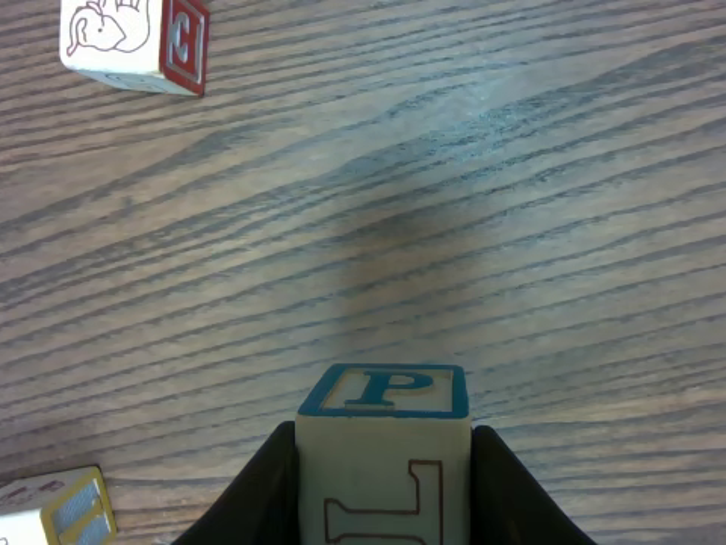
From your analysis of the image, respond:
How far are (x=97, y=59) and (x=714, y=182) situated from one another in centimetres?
20.1

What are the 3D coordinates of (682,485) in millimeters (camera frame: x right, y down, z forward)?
(117, 78, 169)

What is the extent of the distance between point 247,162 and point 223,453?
0.110 metres

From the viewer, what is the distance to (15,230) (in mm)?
193

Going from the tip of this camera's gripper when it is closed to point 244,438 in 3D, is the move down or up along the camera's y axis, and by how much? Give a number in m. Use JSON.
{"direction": "down", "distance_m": 0.028}

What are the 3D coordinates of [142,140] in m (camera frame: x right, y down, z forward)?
(-0.079, -0.048, 0.182)

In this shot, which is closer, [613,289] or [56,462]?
[613,289]

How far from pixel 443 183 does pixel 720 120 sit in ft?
0.313

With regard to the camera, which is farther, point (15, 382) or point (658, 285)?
point (15, 382)

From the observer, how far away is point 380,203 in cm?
17.4

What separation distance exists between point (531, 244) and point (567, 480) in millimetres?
88

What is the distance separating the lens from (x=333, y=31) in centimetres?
16.9

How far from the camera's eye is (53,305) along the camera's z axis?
194 mm

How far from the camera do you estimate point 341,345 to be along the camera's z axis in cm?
18.1

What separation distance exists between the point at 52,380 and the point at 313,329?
0.105m

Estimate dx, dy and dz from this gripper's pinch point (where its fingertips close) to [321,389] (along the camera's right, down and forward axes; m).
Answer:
(-0.015, -0.012, 0.001)

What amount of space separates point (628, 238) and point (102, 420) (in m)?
0.207

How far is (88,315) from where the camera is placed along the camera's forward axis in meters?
0.193

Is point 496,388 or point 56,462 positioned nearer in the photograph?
point 496,388

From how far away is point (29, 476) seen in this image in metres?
0.204

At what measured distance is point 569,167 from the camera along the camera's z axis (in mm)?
163

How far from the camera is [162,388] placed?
0.192 metres

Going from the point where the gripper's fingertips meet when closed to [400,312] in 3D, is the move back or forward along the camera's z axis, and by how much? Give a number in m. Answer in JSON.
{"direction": "forward", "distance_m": 0.082}

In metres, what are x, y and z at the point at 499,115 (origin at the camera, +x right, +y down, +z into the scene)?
(0.047, -0.054, 0.165)

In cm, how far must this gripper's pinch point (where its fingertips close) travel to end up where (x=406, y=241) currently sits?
9.2
